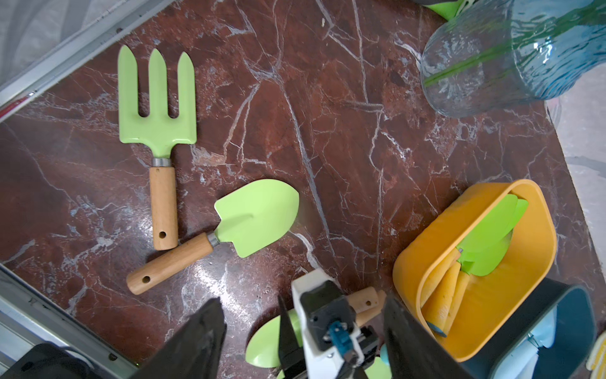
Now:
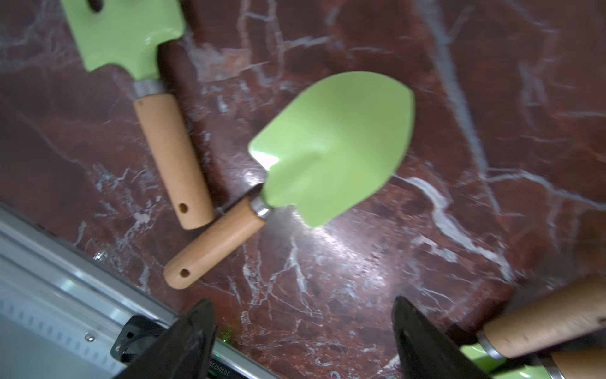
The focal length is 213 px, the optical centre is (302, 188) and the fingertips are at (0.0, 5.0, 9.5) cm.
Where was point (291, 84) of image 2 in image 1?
[244, 177]
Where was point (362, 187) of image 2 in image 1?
[273, 235]
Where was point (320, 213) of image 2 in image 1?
[247, 248]
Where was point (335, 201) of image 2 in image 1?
[257, 243]
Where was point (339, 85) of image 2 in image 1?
[268, 184]
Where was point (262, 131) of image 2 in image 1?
[224, 197]
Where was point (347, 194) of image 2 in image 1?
[265, 238]
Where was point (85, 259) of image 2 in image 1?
[13, 279]
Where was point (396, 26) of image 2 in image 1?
[295, 166]
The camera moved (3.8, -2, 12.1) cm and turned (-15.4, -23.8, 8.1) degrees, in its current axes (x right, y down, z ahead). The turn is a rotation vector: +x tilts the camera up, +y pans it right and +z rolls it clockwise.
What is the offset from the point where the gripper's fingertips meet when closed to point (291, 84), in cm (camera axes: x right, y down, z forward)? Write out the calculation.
In image 1: (244, 177)
Lens distortion: small
Corrected for the turn = (244, 177) rotated by (15.4, 23.8, -8.1) degrees = (329, 120)
Disparity in x = 329 - 291 = 38 px
Pixels from centre = 329 - 302 = 27 px
Depth = (focal length * move right - pixels from centre * move ahead) / disparity = (213 * 3.8 - 27 * 12.1) / 38 = (809.4 - 326.7) / 38 = 482.7 / 38 = 12.7 cm
Right of the camera ≈ -0.6 cm
Down from the camera ≈ -5.8 cm
Offset = (right, down, depth) - fingertips = (-0.6, -5.8, 12.7) - (0.0, 5.0, 9.5) = (-0.6, -10.8, 3.2) cm
Would closing now pinch that exact spot? no
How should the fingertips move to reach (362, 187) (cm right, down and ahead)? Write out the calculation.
In image 1: (273, 235)
Lens distortion: small, but non-square pixels can throw off triangulation
Depth ≈ 14.1 cm
Right of the camera = (x - centre x) * depth / focal length = (362 - 302) * 14.1 / 213 = 4.0 cm
Down from the camera = (y - centre y) * depth / focal length = (187 - 188) * 14.1 / 213 = -0.1 cm
Offset = (right, down, depth) - fingertips = (4.0, -0.1, 14.1) - (0.0, 5.0, 9.5) = (4.0, -5.1, 4.6) cm
Would closing now pinch that exact spot? no
